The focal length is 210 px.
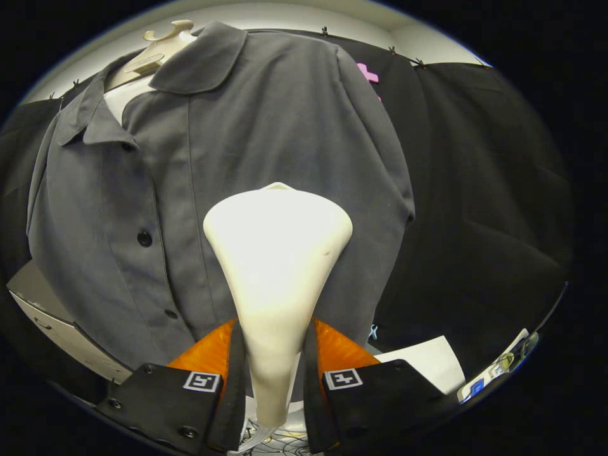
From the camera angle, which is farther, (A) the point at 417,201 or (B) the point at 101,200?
(A) the point at 417,201

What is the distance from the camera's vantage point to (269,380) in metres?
0.098

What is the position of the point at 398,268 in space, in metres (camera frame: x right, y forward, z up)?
(0.550, 1.094, -0.255)

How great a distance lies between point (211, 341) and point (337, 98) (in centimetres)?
22.2

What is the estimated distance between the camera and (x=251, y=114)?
13.9cm

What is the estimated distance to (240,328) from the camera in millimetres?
112

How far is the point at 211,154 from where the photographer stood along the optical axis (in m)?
0.142

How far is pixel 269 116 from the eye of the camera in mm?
144

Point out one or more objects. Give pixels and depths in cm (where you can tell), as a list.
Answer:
- button placket [144, 239]: 14.8 cm
- drawer [54, 323]
- pale hanger [161, 44]
- grey button-up shirt [244, 164]: 15.3 cm
- white garment steamer [277, 253]: 12.7 cm
- white sheet [434, 361]

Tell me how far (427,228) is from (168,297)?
3.643 feet

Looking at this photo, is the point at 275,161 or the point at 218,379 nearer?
the point at 218,379

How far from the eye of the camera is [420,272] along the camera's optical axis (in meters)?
0.988

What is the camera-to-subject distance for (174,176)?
0.141 m

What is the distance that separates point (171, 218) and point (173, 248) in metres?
0.032

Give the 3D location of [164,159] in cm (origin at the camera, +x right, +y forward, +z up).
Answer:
(-11.1, 13.4, 6.7)

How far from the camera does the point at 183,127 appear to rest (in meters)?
0.129

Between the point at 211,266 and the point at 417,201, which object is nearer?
the point at 211,266

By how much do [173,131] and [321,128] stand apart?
122 millimetres
